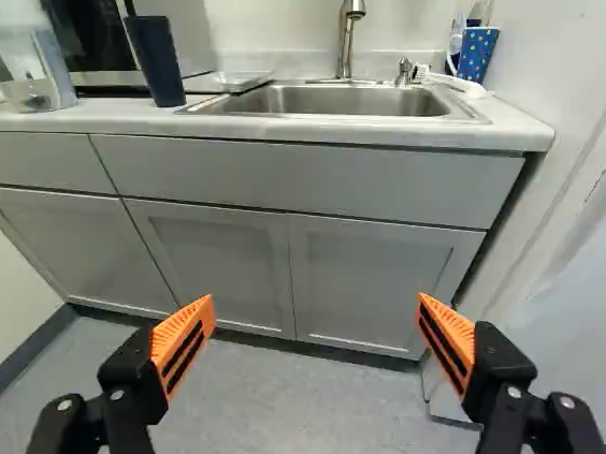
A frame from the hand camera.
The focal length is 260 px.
Comparing the cabinets @ 293,267 with the point at 363,379, the object at greater depth is the point at 363,379.
Between the point at 37,221 and the point at 359,445, the more distant from the lens is the point at 37,221.
From the sink @ 330,101 to the point at 363,379 it is 949 millimetres.
From the lens, the sink @ 330,101 is about 876 millimetres away.
The cabinets @ 293,267 and the point at 37,221 are 867 millimetres apart.
Looking through the camera, the point at 401,71 is about 866 millimetres away.
The point at 519,123 is at a depth of 437 millimetres.
The point at 532,170 has a depth from the camera of 456 millimetres.
